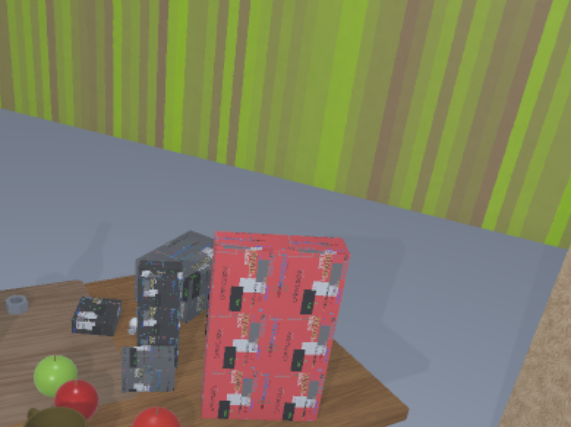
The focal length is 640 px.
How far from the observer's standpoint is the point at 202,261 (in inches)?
50.97

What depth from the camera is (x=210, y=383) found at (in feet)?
3.21

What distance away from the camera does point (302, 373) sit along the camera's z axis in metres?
0.99

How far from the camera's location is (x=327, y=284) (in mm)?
933

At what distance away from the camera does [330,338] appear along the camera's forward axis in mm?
973

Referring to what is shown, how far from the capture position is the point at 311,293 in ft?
3.07

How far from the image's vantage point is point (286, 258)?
90.6cm

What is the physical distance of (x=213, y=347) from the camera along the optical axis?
0.95 m

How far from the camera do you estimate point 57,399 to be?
0.93m
